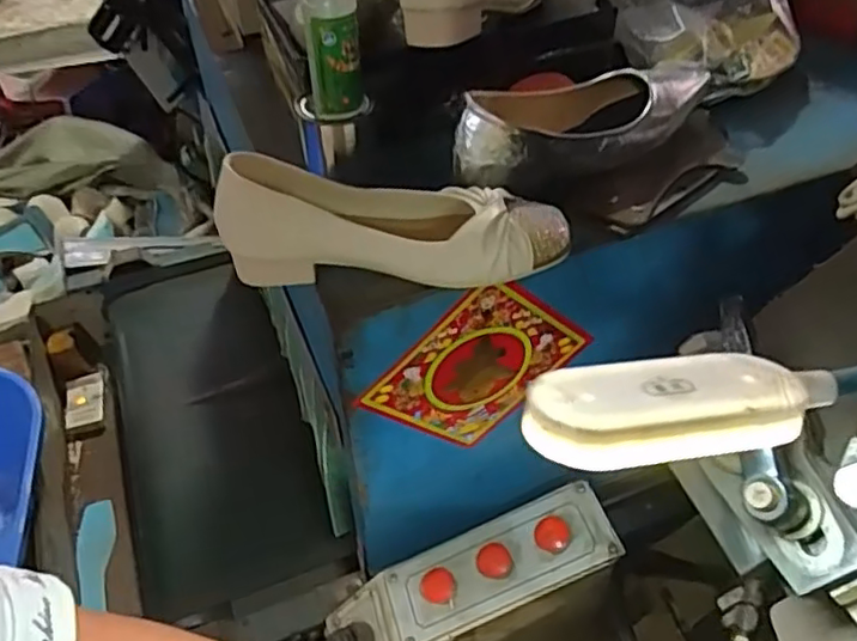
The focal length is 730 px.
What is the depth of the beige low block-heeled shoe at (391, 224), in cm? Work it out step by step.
Opposite edges: (215, 222), (570, 226)
Actual span parallel to the image plane ≈ 25.3 cm
Span in the image = √((570 − 215)² + (226 − 222)²) = 355 px
Distance = focal length × actual span ÷ span in the image = 730 × 25.3 ÷ 355 = 52.0 cm
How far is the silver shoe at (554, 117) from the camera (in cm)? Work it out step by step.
Opposite edges: (453, 137), (701, 100)
Actual span parallel to the image plane ≈ 20.5 cm
Span in the image = √((701 − 453)² + (137 − 100)²) = 251 px
Distance = focal length × actual span ÷ span in the image = 730 × 20.5 ÷ 251 = 59.6 cm
